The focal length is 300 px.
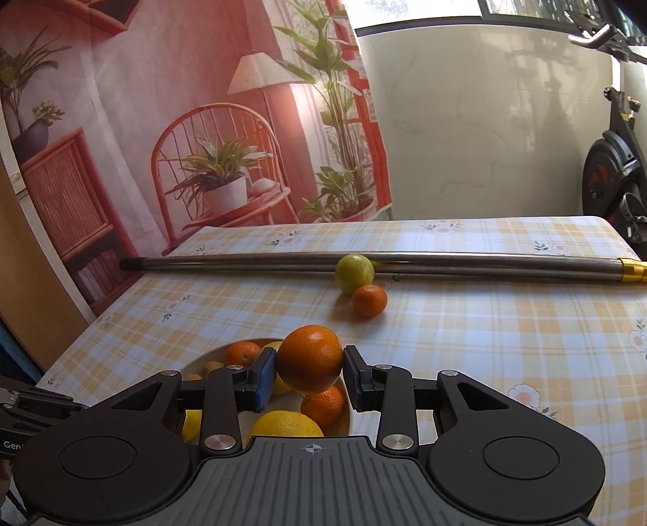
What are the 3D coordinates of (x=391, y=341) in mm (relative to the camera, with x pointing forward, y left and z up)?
(285, -80, -57)

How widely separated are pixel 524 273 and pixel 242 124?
0.83m

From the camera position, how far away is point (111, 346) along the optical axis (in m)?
0.40

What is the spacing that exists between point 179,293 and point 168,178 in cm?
43.3

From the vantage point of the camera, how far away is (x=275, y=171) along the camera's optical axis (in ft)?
3.03

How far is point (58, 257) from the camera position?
60.5 cm

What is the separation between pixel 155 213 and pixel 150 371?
56.0 centimetres

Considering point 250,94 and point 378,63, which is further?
point 378,63

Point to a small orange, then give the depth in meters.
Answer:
(369, 300), 0.309 meters

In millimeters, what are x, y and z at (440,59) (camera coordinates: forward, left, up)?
(933, -560, 951)

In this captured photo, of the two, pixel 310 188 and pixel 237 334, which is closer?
pixel 237 334

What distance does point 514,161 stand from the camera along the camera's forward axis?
1.06m

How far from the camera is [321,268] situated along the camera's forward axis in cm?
40.4

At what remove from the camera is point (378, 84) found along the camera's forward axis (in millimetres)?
1104

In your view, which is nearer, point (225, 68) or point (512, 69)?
point (225, 68)

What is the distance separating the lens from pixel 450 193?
1.27m

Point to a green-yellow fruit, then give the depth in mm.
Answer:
(355, 273), 337 mm

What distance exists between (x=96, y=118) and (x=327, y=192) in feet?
2.69

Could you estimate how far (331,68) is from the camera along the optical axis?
0.90 m
